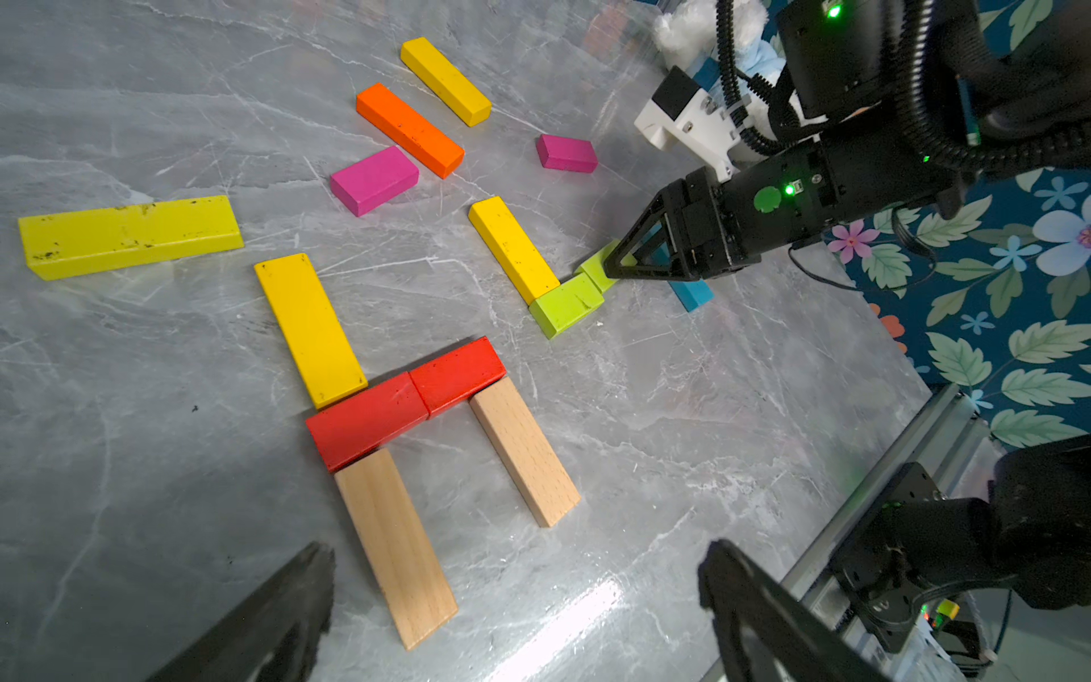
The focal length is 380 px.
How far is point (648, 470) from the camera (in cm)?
29.2
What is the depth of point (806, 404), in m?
0.40
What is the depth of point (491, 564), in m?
0.23
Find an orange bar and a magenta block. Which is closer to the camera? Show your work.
Orange bar: pixel (380, 107), depth ≈ 31.3 cm
Magenta block: pixel (373, 181), depth ≈ 28.1 cm
Comparison: 28.1 < 31.3
Closer to the camera: magenta block
